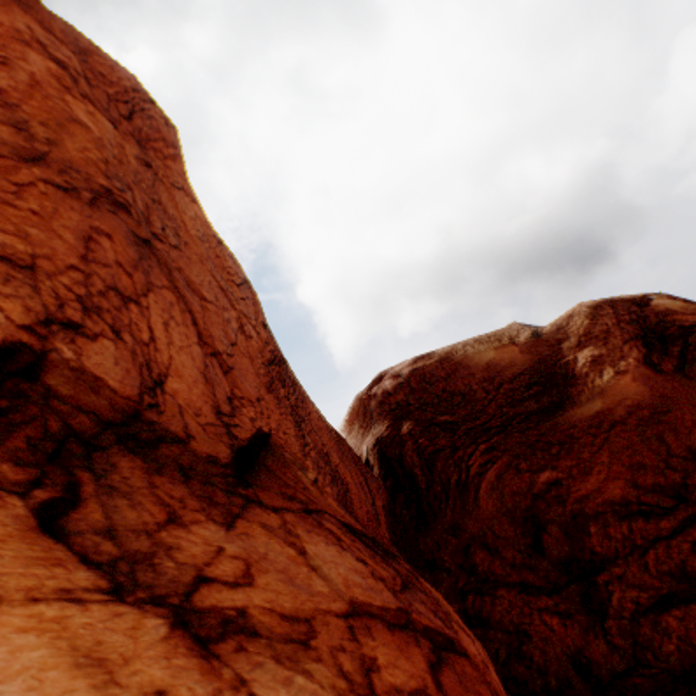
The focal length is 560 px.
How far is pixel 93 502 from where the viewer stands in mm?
4490

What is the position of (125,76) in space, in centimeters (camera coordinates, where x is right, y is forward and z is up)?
(-402, 1113, 479)

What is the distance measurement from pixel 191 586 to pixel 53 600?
3.23ft

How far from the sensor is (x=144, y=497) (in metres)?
4.93

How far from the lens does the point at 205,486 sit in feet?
19.0

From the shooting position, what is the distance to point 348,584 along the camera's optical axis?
5.20m

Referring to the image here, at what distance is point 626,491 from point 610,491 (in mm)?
332

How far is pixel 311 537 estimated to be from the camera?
19.2 ft

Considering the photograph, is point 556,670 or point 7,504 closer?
point 7,504

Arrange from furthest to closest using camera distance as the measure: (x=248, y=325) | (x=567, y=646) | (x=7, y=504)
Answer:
(x=567, y=646), (x=248, y=325), (x=7, y=504)

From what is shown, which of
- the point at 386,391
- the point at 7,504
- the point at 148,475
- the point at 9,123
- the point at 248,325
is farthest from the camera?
the point at 386,391

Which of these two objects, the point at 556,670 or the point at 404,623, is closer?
the point at 404,623

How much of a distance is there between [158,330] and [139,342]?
1.77ft

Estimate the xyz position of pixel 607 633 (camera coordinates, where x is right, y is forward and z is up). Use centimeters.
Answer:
(576, 1150, -636)

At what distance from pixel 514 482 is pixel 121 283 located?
1046 cm

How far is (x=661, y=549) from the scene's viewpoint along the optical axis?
11485 mm

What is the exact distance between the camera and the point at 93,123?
9.05 m

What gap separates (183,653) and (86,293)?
4383 millimetres

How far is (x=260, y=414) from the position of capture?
8906 millimetres

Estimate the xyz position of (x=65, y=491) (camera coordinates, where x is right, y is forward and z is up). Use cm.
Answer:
(-228, 446, -119)

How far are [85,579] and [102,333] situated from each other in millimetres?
3335

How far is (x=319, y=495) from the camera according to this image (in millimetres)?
8157
